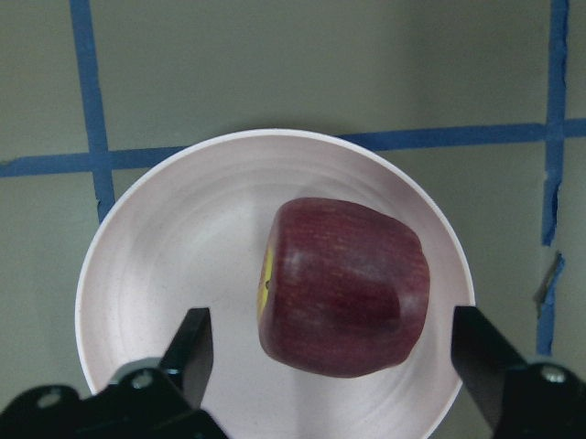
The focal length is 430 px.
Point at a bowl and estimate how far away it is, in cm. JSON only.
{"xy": [178, 247], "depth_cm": 22.4}
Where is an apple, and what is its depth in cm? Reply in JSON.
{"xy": [344, 285], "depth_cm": 15.5}
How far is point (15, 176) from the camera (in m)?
0.222
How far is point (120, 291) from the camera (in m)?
0.221
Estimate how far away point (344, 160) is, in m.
0.202
